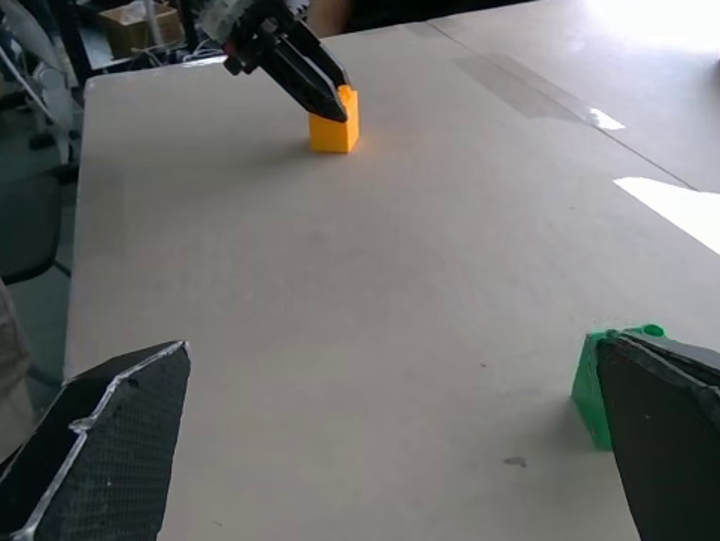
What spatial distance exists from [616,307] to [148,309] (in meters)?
0.240

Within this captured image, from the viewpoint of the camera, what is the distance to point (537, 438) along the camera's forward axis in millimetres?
230

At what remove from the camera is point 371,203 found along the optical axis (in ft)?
1.261

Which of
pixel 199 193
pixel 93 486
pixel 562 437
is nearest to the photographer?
pixel 93 486

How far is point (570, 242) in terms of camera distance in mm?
334

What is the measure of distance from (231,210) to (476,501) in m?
0.252

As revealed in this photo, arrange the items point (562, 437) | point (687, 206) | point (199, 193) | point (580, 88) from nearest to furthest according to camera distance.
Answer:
point (562, 437), point (687, 206), point (199, 193), point (580, 88)

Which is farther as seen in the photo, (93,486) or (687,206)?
(687,206)

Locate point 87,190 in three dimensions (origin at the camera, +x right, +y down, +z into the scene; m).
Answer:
(-0.205, -0.060, 0.437)

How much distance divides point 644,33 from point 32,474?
68.5cm

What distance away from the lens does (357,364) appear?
27.0cm

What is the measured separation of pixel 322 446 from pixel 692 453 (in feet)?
0.588

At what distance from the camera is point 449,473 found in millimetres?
221

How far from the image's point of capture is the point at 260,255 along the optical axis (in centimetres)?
34.7

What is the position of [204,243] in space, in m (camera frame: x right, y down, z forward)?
(-0.096, -0.016, 0.362)

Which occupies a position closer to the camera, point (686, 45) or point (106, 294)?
point (106, 294)

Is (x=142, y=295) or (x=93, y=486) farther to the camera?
(x=142, y=295)

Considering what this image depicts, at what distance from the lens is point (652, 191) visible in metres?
0.369

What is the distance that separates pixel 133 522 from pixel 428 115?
1.481 feet

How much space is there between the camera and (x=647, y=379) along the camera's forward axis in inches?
3.24

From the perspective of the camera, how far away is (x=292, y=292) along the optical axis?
0.317m

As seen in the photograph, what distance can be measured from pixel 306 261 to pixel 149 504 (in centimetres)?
26.2

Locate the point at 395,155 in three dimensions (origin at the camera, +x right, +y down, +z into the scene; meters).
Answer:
(0.026, -0.084, 0.434)
